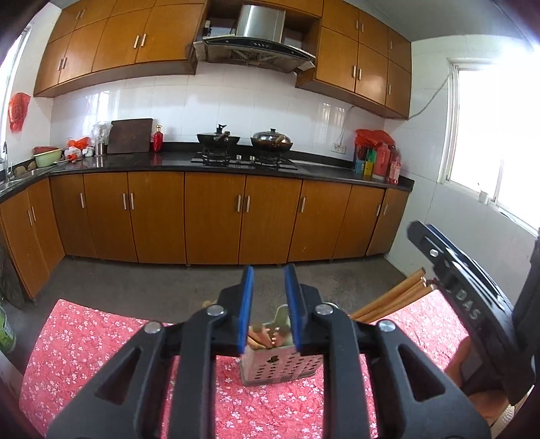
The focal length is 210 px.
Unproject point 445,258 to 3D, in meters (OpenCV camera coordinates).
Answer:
(0.126, 0.027, 0.106)

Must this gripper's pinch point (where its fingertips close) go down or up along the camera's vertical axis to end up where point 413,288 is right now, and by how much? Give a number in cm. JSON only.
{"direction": "down", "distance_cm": 3.7}

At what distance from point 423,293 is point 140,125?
1880 millimetres

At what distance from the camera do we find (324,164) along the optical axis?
1.907 metres

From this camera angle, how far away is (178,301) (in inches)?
43.90

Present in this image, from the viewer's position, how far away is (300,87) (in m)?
1.524

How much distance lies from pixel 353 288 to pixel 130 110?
2338 mm

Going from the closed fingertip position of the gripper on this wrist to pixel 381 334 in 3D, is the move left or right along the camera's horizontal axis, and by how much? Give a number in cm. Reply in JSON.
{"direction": "right", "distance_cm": 4.4}

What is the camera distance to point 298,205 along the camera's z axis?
139.9 centimetres

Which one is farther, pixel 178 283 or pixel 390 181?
pixel 390 181

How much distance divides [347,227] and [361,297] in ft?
1.846

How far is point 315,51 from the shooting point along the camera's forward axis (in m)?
1.169

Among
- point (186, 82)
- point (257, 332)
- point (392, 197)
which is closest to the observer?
point (257, 332)

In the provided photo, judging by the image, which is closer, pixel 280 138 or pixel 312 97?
pixel 280 138

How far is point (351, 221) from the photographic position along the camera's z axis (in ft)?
5.181

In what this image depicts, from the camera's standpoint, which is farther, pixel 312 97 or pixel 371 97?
pixel 312 97

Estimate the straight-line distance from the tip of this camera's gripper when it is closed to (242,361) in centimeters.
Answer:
21.9

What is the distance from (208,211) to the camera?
4.136ft

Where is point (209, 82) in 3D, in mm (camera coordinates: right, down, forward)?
(-490, -1131, 1381)

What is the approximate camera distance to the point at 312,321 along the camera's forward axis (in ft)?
0.250

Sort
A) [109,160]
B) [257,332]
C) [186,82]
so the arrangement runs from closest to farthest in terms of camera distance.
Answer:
[257,332]
[109,160]
[186,82]

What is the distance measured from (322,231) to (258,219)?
1.702 ft

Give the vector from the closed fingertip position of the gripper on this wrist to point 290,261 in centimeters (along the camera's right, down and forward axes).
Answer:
(16.9, 28.3, 146.6)

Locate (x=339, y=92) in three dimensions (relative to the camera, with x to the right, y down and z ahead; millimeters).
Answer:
(591, -1071, 1426)

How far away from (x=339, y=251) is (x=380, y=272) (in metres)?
0.483

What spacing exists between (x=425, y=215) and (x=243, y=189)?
1.574 metres

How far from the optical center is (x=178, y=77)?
129.2cm
